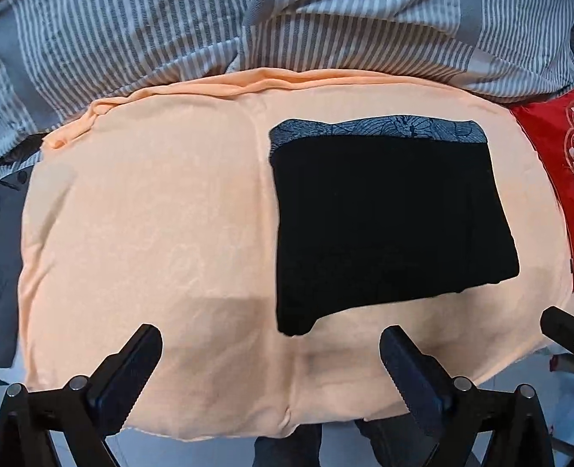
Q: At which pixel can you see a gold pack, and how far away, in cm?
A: I can't see the gold pack here.
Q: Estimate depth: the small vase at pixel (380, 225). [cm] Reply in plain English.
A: The camera can't see the small vase from here.
